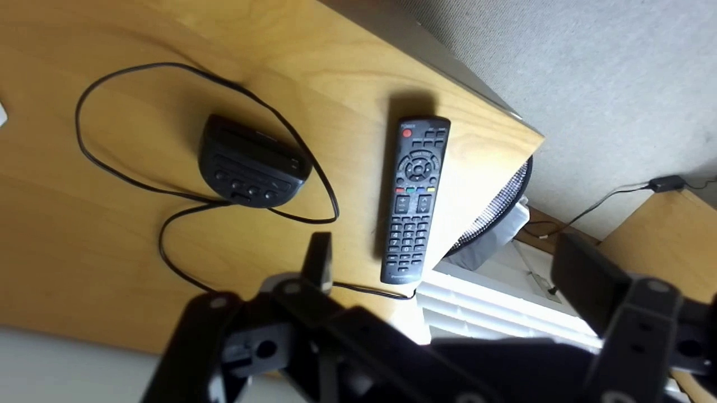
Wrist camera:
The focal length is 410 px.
Give the pixel coordinates of a black remote. -> (x=415, y=224)
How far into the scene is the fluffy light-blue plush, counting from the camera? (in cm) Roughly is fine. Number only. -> not in view
Find how much deeper the spot at (x=133, y=357) is than the spot at (x=18, y=234) in this image. (in cm) Roughly is fine. Number only. -> 12
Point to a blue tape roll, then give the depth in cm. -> not found
